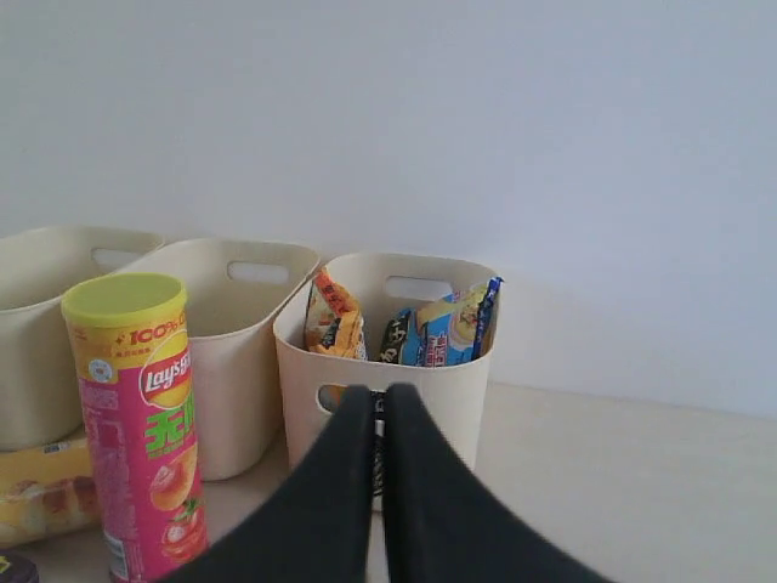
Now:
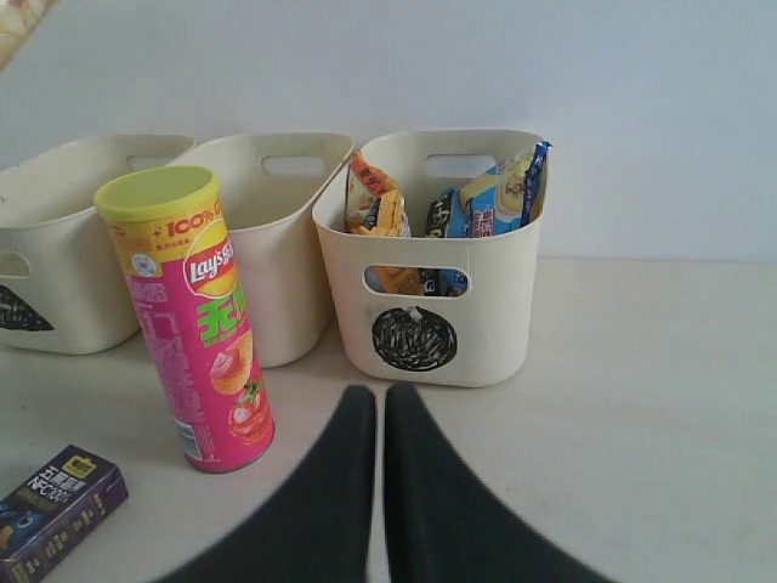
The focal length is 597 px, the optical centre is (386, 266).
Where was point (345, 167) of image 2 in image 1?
[309, 281]
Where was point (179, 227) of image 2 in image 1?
[142, 336]
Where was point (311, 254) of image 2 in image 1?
[267, 366]
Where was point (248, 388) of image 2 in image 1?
[186, 504]
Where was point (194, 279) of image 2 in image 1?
[149, 389]
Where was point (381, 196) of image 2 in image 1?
[342, 315]
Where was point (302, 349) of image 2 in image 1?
[247, 463]
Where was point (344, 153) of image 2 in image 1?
[309, 267]
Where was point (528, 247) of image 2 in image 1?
[478, 381]
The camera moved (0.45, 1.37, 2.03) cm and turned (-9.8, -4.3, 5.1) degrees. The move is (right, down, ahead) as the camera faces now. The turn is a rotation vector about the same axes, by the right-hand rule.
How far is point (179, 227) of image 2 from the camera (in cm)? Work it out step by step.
In image 1: (142, 336)
Lens distortion: small
With the camera's turn undone = (142, 336) rotated by (9.8, 4.3, -5.1) degrees = (197, 252)
Parallax in y = 252 − 227 = 25 px
Pixels from centre = 252 − 266 = -14 px
Depth = (focal length × move down − pixels from centre × move ahead) / parallax = (597 × 1.37 − (-14) × 2.03) / 25 = (817.89 − (-28.42)) / 25 = 846.31 / 25 = 33.9 cm
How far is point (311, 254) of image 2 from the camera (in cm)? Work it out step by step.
In image 1: (267, 366)
Lens distortion: small
With the camera's turn undone = (267, 366) rotated by (9.8, 4.3, -5.1) degrees = (319, 270)
Parallax in y = 270 − 254 = 16 px
Pixels from centre = 270 − 266 = 4 px
Depth = (focal length × move down − pixels from centre × move ahead) / parallax = (597 × 1.37 − 4 × 2.03) / 16 = (817.89 − 8.12) / 16 = 809.77 / 16 = 50.6 cm
